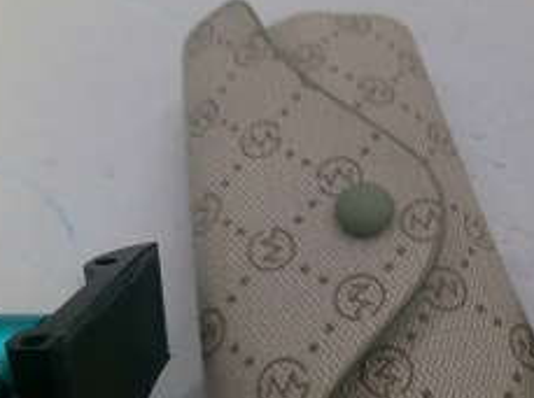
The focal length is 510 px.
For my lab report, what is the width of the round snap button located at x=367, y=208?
1.1 centimetres.

